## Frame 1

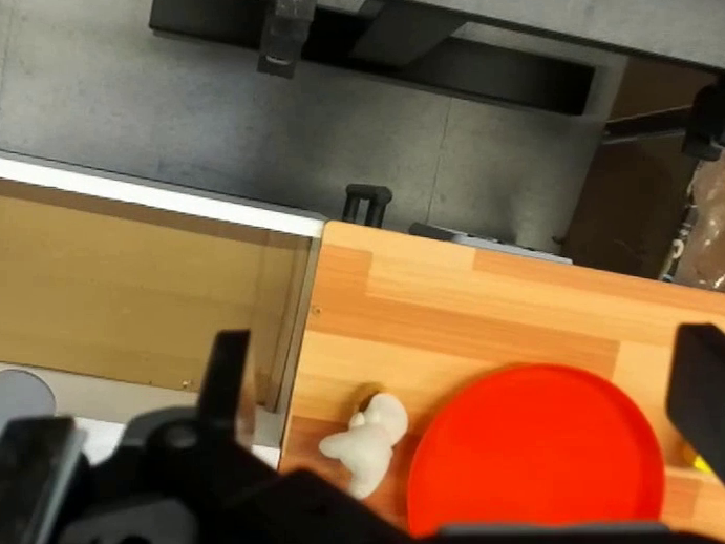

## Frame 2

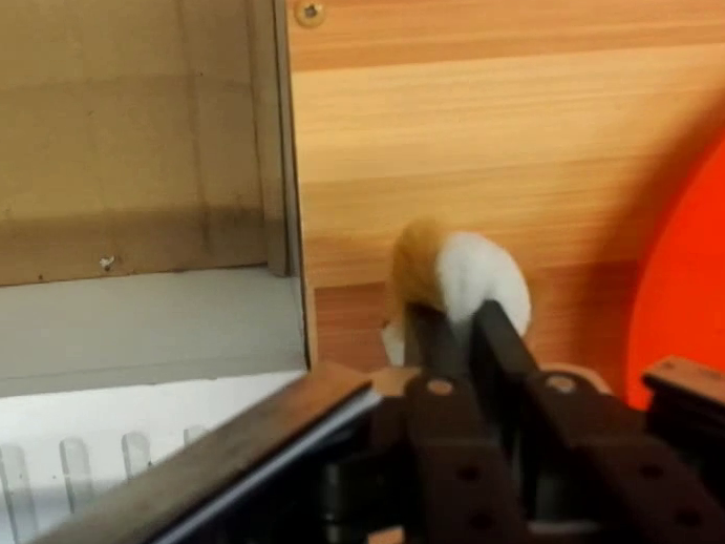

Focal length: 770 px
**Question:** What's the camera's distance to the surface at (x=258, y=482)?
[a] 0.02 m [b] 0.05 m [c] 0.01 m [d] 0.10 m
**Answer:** d

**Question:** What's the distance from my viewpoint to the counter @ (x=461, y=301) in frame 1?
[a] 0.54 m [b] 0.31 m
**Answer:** a

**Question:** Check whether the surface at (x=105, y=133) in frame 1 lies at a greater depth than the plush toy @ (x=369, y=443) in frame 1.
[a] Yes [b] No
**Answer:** a

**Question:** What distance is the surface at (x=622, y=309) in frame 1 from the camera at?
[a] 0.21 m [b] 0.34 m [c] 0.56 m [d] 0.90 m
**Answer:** c

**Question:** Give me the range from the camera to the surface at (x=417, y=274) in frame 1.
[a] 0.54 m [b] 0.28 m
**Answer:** a

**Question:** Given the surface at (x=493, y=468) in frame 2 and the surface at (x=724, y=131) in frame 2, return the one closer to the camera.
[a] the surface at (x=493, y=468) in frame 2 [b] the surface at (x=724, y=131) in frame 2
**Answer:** a

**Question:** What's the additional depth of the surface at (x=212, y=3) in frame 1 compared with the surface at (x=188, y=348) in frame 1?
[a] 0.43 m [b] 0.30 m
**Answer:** a

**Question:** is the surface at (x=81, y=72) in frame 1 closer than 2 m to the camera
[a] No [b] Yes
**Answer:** b

